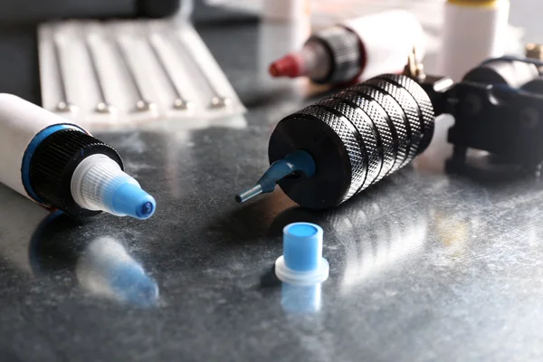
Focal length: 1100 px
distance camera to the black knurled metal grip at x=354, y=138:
294 mm
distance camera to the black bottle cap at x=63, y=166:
285 mm
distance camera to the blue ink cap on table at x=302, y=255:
273 mm
